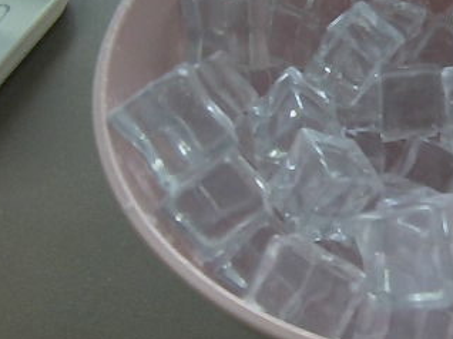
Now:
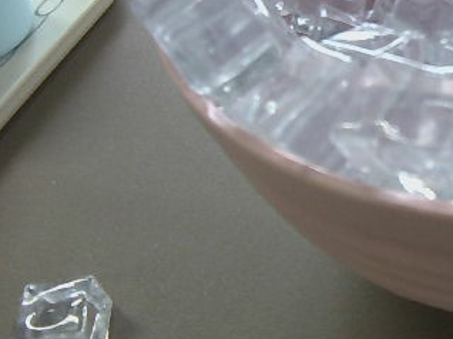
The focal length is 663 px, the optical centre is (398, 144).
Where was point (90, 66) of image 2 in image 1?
[38, 84]
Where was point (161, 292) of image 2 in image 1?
[116, 330]
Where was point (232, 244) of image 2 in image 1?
hidden
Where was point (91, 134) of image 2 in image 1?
[40, 159]
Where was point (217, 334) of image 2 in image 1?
out of view
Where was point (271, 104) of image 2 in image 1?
moved
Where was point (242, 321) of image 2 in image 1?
out of view
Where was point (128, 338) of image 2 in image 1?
out of view
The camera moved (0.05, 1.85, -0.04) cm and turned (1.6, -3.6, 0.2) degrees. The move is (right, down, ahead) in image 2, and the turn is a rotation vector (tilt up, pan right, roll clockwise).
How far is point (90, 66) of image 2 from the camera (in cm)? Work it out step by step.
Match in image 1: (38, 84)
Lens distortion: small
Without the rotation = (38, 84) rotated by (-1.6, 3.6, -0.2) degrees = (91, 105)
Shift in y = 105 - 66 = 39 px
Pixels from centre = 105 - 144 = -39 px
Depth = (focal length * move down - pixels from centre * move ahead) / shift = (663 * 1.85 - (-39) * (-0.04)) / 39 = (1226.55 - 1.56) / 39 = 1224.99 / 39 = 31.4 cm
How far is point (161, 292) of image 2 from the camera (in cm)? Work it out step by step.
Match in image 1: (116, 330)
Lens distortion: small
Without the rotation = (116, 330) rotated by (-1.6, 3.6, -0.2) degrees = (163, 346)
Shift in y = 346 - 292 = 54 px
Pixels from centre = 346 - 144 = 202 px
Depth = (focal length * move down - pixels from centre * move ahead) / shift = (663 * 1.85 - 202 * (-0.04)) / 54 = (1226.55 - (-8.08)) / 54 = 1234.63 / 54 = 22.9 cm
